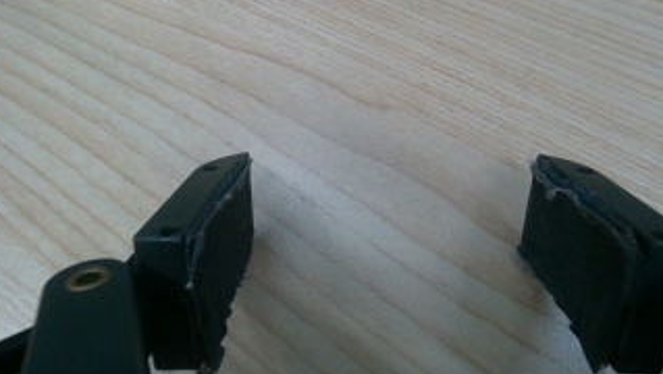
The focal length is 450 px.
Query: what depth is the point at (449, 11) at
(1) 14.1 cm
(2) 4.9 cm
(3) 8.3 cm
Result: 1
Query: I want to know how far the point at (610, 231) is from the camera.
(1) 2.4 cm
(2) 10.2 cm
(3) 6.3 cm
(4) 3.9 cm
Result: 3
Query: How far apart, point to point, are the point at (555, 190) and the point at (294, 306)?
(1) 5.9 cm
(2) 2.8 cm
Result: 1
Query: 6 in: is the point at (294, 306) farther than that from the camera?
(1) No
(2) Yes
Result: 1
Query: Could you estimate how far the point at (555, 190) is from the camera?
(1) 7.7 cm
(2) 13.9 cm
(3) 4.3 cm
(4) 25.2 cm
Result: 1
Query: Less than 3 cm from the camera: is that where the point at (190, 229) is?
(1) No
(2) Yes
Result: 1
